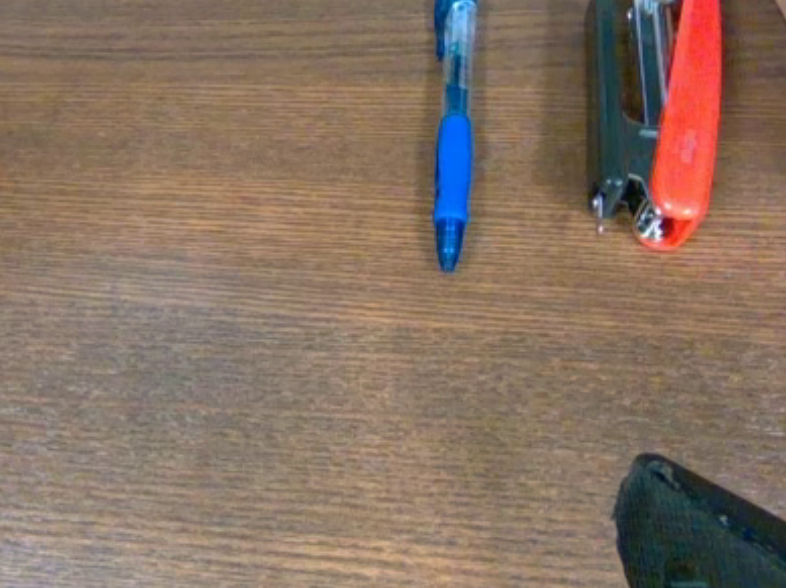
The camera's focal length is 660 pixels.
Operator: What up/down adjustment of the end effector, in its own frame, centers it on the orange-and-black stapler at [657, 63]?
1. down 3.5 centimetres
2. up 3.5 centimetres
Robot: 2.
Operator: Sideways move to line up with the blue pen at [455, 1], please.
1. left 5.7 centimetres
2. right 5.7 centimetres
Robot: 2.
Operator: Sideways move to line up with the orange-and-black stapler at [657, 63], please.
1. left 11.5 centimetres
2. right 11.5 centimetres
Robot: 2.
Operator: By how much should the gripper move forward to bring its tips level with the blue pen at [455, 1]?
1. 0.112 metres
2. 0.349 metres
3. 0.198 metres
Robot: 3.
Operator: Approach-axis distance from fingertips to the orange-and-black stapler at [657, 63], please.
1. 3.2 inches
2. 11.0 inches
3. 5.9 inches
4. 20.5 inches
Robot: 3.
